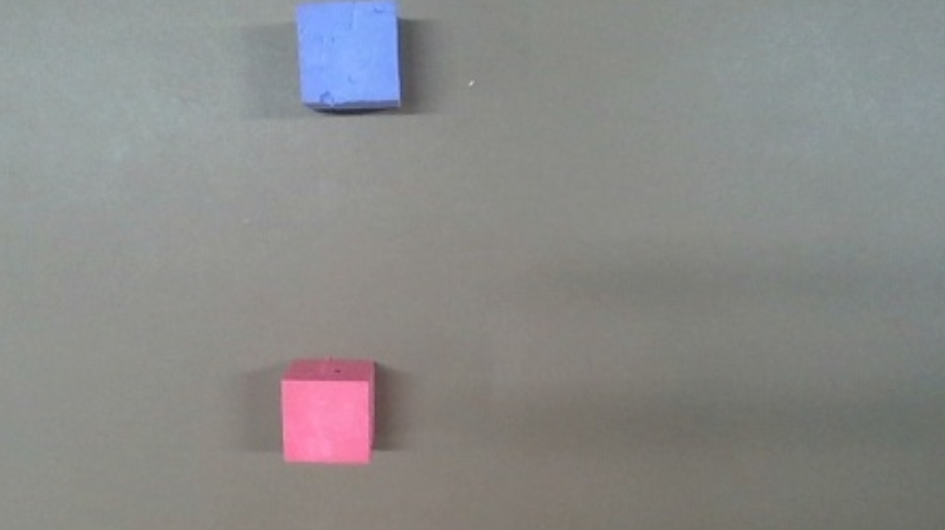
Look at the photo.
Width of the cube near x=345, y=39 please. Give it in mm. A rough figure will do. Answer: 60 mm.
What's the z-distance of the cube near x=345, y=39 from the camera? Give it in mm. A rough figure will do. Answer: 506 mm.
